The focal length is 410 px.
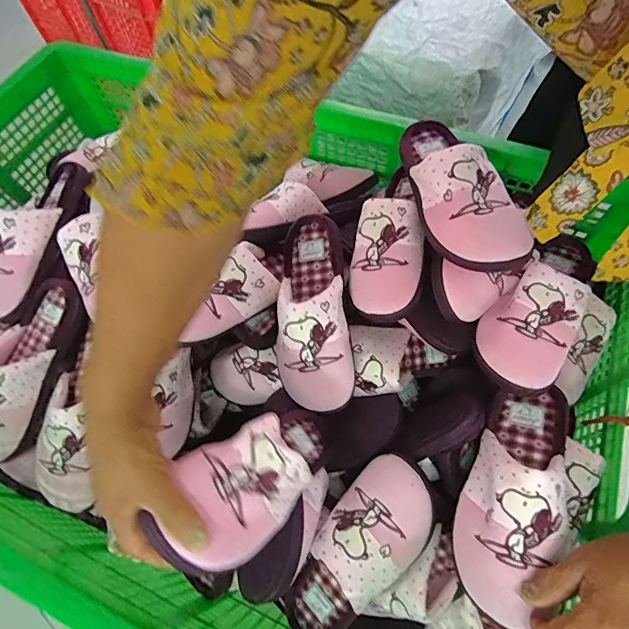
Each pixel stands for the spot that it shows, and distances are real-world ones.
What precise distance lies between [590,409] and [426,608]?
0.31 meters

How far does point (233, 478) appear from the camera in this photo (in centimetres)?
35.0

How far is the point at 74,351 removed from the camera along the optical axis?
1.806 feet

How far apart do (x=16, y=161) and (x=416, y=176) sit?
0.70m

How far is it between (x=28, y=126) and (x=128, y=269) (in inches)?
26.70

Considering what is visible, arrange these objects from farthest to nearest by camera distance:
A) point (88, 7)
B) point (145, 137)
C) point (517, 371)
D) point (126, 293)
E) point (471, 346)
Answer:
point (88, 7)
point (471, 346)
point (517, 371)
point (126, 293)
point (145, 137)

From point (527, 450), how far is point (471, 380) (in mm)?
104

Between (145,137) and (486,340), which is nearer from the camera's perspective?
(145,137)

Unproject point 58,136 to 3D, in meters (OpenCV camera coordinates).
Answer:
(-0.487, -0.338, 0.777)

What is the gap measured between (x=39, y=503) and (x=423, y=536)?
0.49 metres

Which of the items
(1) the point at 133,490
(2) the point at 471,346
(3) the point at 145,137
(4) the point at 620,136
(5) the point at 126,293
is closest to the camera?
(4) the point at 620,136

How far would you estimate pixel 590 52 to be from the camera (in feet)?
0.68

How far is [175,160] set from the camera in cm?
24.0

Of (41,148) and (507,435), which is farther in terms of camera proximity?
(41,148)

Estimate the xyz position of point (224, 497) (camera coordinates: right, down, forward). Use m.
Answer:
(-0.075, 0.153, 0.342)

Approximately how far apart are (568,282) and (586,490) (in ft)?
0.73

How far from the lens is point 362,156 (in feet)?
2.13

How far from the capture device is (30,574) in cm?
34.9

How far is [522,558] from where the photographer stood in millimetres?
360

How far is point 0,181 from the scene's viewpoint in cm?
70.6

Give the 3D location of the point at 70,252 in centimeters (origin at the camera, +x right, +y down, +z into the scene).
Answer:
(-30.0, -7.6, 50.2)

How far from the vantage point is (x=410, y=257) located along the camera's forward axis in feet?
1.57

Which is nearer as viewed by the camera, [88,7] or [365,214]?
[365,214]
